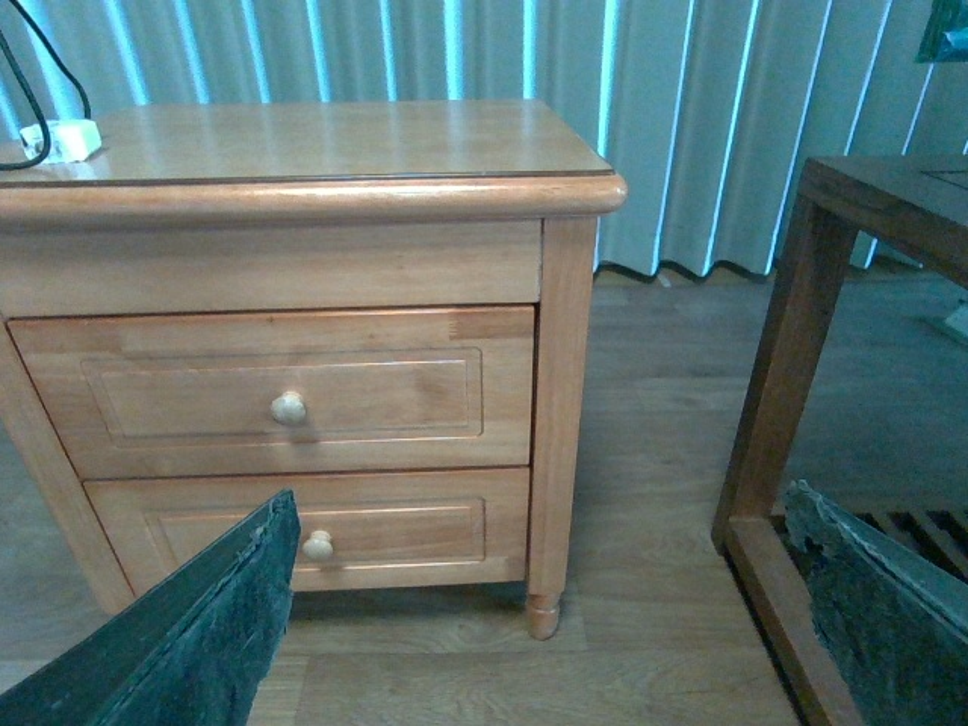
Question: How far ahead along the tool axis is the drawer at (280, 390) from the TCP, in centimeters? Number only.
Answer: 31.4

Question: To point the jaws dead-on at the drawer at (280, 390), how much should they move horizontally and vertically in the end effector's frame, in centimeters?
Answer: left by 16.6; down by 17.4

